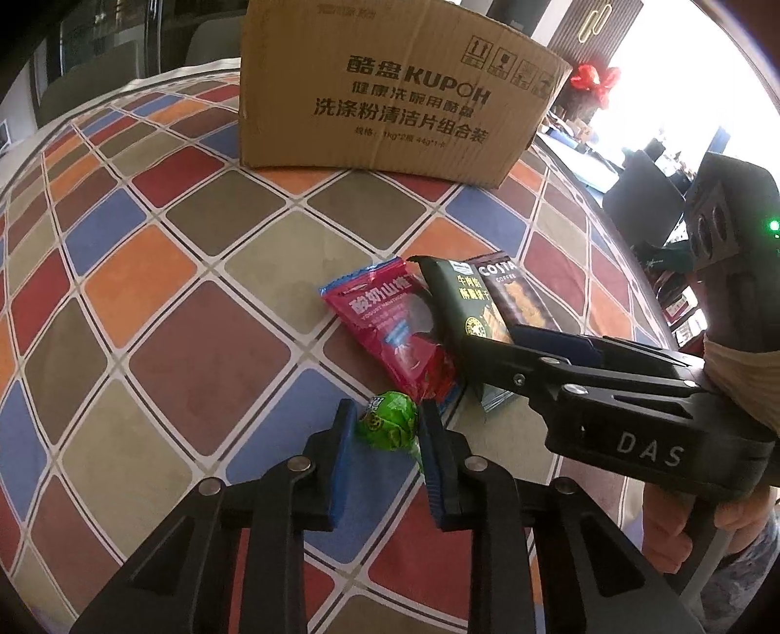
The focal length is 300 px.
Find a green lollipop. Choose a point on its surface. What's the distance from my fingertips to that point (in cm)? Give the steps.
Where the fingertips would meet: pixel (386, 410), depth ~ 13.1 cm
Green lollipop: pixel (387, 422), depth ~ 10.9 cm
Ahead = object depth - fingertip depth = 10.9 - 13.1 = -2.2 cm
Right of the fingertips ~ 0.1 cm
Down from the fingertips ~ -0.1 cm
Distance = sqrt(ahead**2 + right**2 + down**2) = sqrt((-2.2)**2 + 0.1**2 + (-0.1)**2) = 2.2 cm
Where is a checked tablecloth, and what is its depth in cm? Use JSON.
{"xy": [171, 292], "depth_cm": 13.0}
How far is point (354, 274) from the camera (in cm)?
15.0
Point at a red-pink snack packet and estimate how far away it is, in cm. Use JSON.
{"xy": [390, 326], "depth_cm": 13.5}
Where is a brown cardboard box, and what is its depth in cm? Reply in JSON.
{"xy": [390, 88], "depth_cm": 14.5}
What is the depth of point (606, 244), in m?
0.290
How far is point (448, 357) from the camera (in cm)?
13.7
